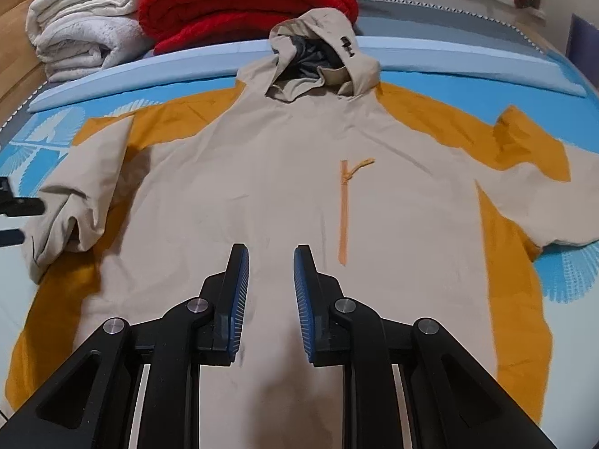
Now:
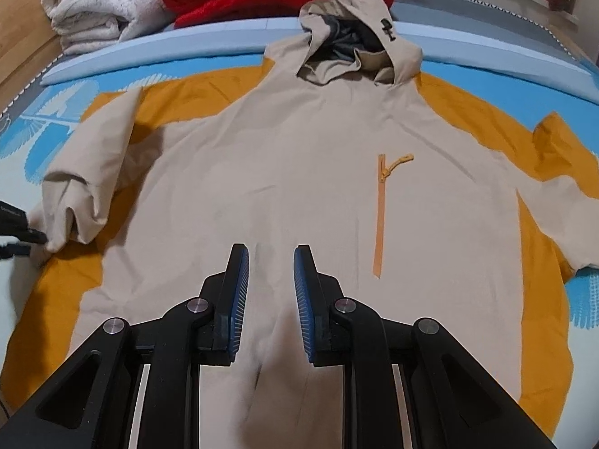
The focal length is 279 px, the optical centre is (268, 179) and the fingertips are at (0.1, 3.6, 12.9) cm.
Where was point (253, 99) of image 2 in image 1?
[228, 119]
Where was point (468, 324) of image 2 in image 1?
[437, 304]
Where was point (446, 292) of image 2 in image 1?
[412, 277]
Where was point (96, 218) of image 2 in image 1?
[95, 228]
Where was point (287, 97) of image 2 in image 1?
[258, 115]
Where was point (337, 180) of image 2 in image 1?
[304, 186]
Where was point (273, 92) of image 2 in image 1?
[245, 112]
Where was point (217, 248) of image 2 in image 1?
[200, 251]
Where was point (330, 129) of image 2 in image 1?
[297, 141]
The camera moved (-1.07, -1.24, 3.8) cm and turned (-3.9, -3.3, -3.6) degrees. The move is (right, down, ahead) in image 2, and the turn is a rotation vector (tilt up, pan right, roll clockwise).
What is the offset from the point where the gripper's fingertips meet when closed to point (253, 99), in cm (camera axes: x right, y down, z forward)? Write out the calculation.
In image 1: (228, 119)
Lens distortion: small
With the camera's turn undone = (228, 119) rotated by (3.9, 3.3, 3.6) degrees = (248, 97)
Parallax in x = 248 - 253 = -5 px, too small to triangulate
Estimated depth ≈ 35.0 cm
Right of the camera ≈ -1.9 cm
Down from the camera ≈ -10.3 cm
From the fingertips = (right, down, depth) - fingertips = (-1.9, -10.3, 35.0) - (0.1, 3.6, 12.9) = (-2.0, -13.9, 22.1) cm
Between the fingers? no
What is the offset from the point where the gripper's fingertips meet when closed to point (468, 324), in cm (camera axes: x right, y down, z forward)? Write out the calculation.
In image 1: (437, 304)
Lens distortion: too large to triangulate
Estimated depth ≈ 16.2 cm
Right of the camera ≈ 16.6 cm
Down from the camera ≈ 12.0 cm
From the fingertips = (right, down, depth) - fingertips = (16.6, 12.0, 16.2) - (0.1, 3.6, 12.9) = (16.5, 8.4, 3.3) cm
Between the fingers? no
